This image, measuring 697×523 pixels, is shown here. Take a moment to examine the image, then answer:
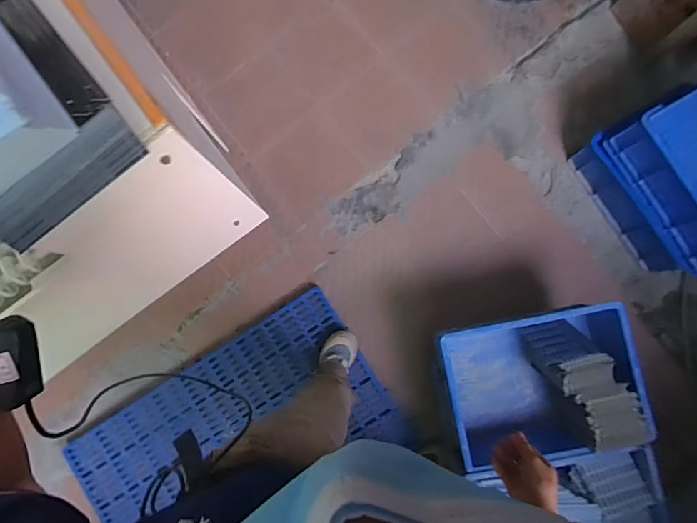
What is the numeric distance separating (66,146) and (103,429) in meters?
1.34

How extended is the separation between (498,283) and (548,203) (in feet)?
1.15

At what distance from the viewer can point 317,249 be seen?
1.44 meters

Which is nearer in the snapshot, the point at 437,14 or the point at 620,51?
the point at 620,51

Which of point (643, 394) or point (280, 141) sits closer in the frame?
point (643, 394)

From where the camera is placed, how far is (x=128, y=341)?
1.41 meters

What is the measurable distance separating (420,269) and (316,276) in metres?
0.37

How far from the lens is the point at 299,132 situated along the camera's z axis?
1523 mm

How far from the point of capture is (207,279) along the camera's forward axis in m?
1.41

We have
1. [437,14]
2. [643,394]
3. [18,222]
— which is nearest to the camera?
[18,222]

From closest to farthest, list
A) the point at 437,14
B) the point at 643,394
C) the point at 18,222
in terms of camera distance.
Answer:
1. the point at 18,222
2. the point at 643,394
3. the point at 437,14

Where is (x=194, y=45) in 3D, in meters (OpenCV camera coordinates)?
(-0.566, -0.795, 1.510)

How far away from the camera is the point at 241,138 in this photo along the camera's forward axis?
1545mm

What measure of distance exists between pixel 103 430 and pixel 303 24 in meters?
1.62

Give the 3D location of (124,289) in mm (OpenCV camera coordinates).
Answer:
(-371, 46, 679)

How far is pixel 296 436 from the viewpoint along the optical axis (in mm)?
740

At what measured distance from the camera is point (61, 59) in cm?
35.1

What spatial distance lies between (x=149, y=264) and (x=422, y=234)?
0.97 m

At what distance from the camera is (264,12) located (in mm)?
1570

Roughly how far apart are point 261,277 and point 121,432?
0.68 meters

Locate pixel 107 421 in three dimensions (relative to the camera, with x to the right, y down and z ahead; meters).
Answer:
(-0.805, 0.533, 1.371)

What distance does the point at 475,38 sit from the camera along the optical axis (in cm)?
145.8
